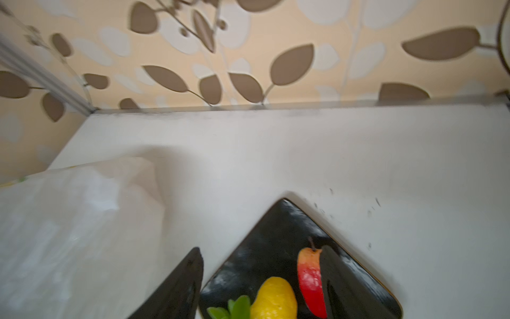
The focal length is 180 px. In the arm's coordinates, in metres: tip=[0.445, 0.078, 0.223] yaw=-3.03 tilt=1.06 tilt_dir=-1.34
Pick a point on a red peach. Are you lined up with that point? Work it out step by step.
Red peach: pixel (310, 282)
Going straight down, the gripper lands at: (287, 271)
Offset right in the image: about 0.030 m
Offset up in the image: about -0.012 m
Image right, in the arm's axes = (cos(yaw), sin(yaw)) = (cos(-3.03), sin(-3.03)) = (-0.994, -0.111)
Image up, in the arm's axes = (-sin(yaw), cos(yaw)) = (0.111, -0.994)
Move = offset right * image right + offset up * image up = 0.030 * (-0.994, -0.111) + (-0.012) * (0.111, -0.994) = (-0.031, 0.009) m
Target = tip + move = (0.445, 0.078) + (-0.031, 0.009) = (0.414, 0.087) m
Distance to move = sqrt((-0.031)^2 + 0.009^2) = 0.032 m
Lined up (within 0.02 m)? 0.032 >= 0.02, so no
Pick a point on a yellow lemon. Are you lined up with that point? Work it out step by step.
Yellow lemon: pixel (275, 301)
Going straight down, the gripper lands at: (287, 271)
Offset right in the image: about -0.014 m
Offset up in the image: about -0.031 m
Image right, in the arm's axes = (cos(yaw), sin(yaw)) = (cos(-3.03), sin(-3.03)) = (-0.994, -0.111)
Image up, in the arm's axes = (-sin(yaw), cos(yaw)) = (0.111, -0.994)
Move = offset right * image right + offset up * image up = -0.014 * (-0.994, -0.111) + (-0.031) * (0.111, -0.994) = (0.010, 0.032) m
Target = tip + move = (0.445, 0.078) + (0.010, 0.032) = (0.455, 0.110) m
Distance to move = sqrt(0.010^2 + 0.032^2) = 0.034 m
Lined up (within 0.02 m)? 0.034 >= 0.02, so no
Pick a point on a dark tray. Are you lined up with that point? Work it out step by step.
Dark tray: pixel (265, 248)
Going straight down, the gripper lands at: (287, 271)
Offset right in the image: about -0.032 m
Offset up in the image: about 0.029 m
Image right, in the arm's axes = (cos(yaw), sin(yaw)) = (cos(-3.03), sin(-3.03)) = (-0.994, -0.111)
Image up, in the arm's axes = (-sin(yaw), cos(yaw)) = (0.111, -0.994)
Move = offset right * image right + offset up * image up = -0.032 * (-0.994, -0.111) + 0.029 * (0.111, -0.994) = (0.035, -0.025) m
Target = tip + move = (0.445, 0.078) + (0.035, -0.025) = (0.480, 0.053) m
Distance to move = sqrt(0.035^2 + (-0.025)^2) = 0.043 m
Lined up (within 0.02 m)? 0.043 >= 0.02, so no
